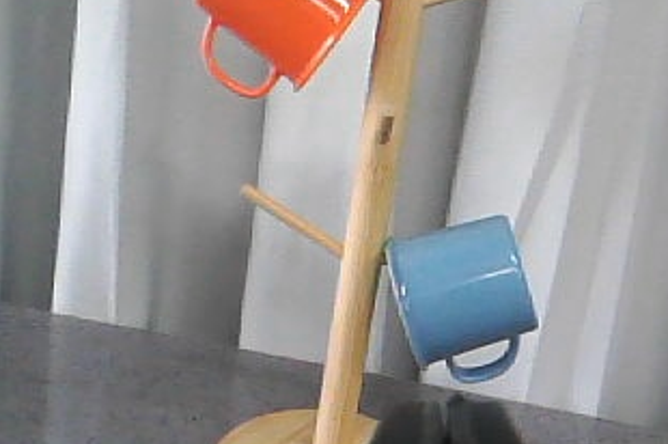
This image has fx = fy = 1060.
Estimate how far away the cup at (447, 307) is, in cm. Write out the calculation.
Physical span: about 6.6 cm
Opposite edges: (404, 318), (527, 287)
Span in pixels = sqrt((527 - 404)^2 + (318 - 287)^2) = 127 px
Depth = focal length * physical span / span in pixels = 1060 * 6.6 / 127 = 55.1 cm
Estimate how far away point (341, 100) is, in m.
0.689
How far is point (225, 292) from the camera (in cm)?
77.9
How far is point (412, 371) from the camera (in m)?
0.755
